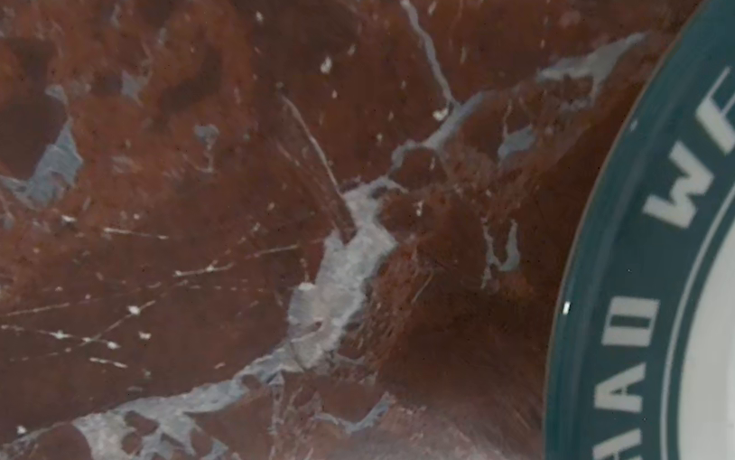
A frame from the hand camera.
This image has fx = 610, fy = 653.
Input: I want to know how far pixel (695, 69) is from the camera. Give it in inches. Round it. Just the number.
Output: 4
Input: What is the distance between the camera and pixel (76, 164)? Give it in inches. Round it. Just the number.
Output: 5
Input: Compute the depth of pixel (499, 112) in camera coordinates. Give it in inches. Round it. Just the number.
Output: 5
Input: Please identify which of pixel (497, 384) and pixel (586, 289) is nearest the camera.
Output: pixel (586, 289)
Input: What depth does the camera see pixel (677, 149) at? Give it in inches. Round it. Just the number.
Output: 4
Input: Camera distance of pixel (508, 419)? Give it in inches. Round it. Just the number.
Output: 5
